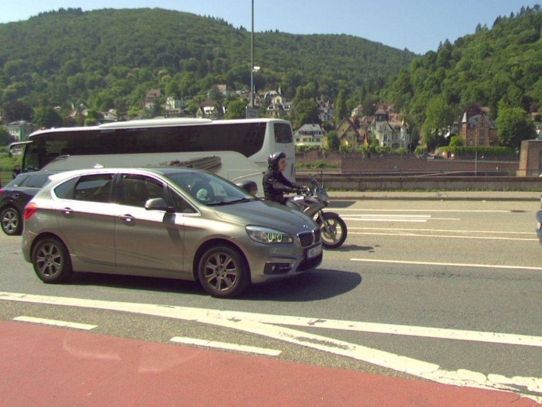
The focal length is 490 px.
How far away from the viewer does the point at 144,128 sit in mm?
21671

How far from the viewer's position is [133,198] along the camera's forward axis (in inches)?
279

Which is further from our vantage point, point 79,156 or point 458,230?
point 79,156

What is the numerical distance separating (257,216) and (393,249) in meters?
3.82

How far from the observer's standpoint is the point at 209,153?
20.5 meters

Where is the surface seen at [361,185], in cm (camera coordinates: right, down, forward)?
(450, -85, 2381)

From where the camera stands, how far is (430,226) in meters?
12.5

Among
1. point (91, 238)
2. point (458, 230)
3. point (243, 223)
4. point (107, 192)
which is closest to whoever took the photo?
point (243, 223)

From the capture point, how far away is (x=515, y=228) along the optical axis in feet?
38.4

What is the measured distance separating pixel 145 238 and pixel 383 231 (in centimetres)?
683

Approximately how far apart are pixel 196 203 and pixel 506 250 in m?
5.71

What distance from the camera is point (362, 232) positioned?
11.5 meters

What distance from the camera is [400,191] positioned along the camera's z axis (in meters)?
23.2

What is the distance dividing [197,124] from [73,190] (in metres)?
14.1

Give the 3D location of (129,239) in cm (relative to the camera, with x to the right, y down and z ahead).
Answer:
(-173, 42, 636)

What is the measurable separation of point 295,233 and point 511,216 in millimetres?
11847

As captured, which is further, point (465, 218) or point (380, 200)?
point (380, 200)

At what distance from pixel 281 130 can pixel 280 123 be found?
59 cm

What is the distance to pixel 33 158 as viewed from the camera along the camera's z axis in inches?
948

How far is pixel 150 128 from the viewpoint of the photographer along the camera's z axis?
70.8 ft

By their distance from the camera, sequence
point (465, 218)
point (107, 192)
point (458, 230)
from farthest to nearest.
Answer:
point (465, 218), point (458, 230), point (107, 192)

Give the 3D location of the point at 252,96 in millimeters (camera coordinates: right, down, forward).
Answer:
(-912, -5362, 25137)

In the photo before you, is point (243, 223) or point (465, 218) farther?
point (465, 218)
